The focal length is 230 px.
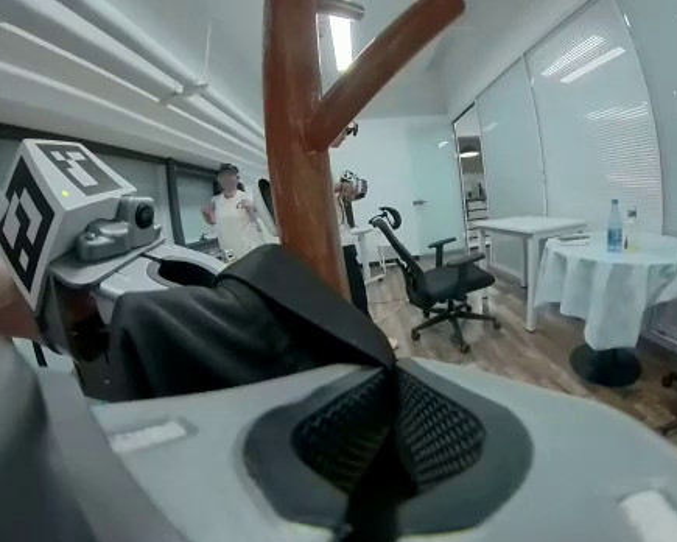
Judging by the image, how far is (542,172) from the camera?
1.527m

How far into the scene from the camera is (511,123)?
1.775 metres

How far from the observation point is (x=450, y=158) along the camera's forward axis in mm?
3426

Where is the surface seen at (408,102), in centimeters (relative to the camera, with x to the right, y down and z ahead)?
(107.7, -285.7, 325.2)

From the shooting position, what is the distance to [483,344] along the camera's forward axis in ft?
4.756

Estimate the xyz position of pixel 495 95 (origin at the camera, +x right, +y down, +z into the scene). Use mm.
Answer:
(1737, -2031, 1873)

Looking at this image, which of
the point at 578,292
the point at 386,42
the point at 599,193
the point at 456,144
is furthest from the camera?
the point at 456,144

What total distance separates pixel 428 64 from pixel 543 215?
325.5 cm

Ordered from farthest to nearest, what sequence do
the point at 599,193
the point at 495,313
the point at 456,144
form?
1. the point at 456,144
2. the point at 495,313
3. the point at 599,193

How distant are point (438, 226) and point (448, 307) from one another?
2543mm

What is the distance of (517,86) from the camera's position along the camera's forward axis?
58.18 inches

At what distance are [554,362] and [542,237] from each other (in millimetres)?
812

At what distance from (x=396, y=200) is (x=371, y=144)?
3.406ft

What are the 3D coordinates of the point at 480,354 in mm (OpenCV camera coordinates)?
(923, 591, 1373)

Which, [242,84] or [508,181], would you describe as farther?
[242,84]

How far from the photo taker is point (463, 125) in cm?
306.9

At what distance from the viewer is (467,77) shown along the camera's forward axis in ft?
7.462

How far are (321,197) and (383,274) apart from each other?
3.551 m

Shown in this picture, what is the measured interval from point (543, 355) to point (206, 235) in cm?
340.9

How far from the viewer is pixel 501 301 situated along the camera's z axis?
1921 mm

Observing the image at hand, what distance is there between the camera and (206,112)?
1.689 m

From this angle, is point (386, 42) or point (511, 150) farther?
point (511, 150)

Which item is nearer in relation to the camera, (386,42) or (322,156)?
(386,42)
